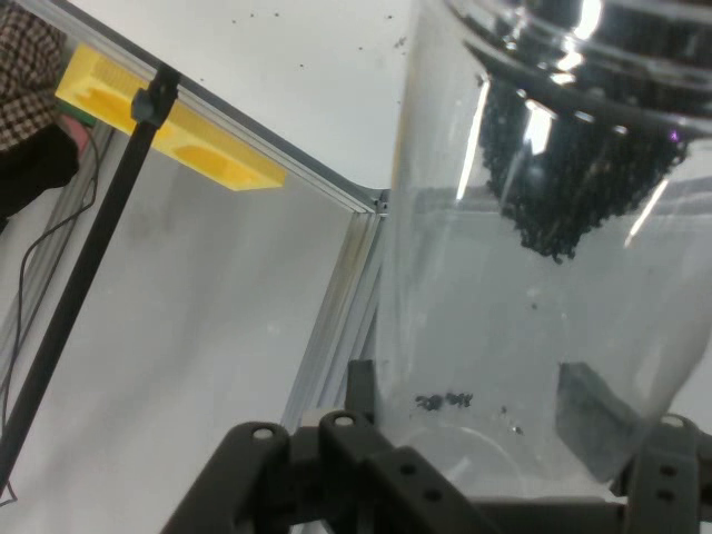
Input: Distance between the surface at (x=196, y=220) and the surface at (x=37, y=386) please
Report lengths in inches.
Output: 36.0
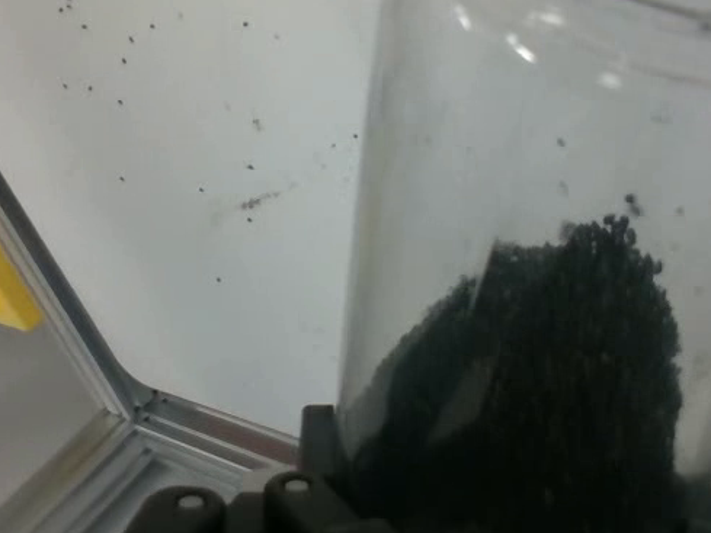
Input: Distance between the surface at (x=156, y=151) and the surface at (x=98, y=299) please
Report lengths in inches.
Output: 9.1
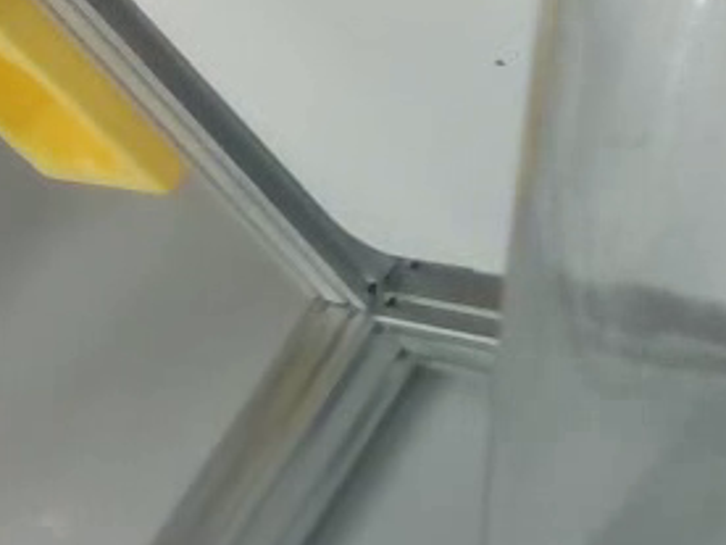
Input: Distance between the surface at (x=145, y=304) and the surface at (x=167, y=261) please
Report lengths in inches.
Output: 1.6
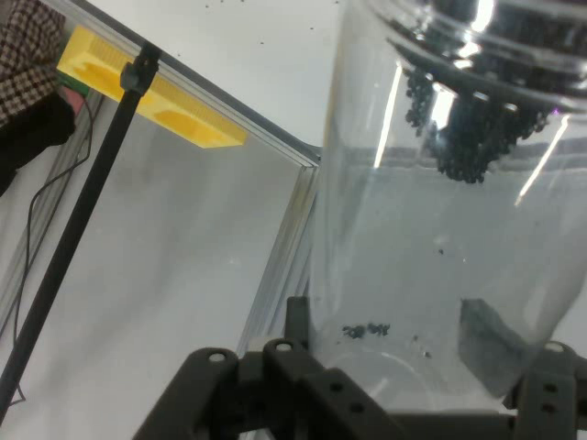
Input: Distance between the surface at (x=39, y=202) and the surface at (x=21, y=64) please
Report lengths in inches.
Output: 22.8
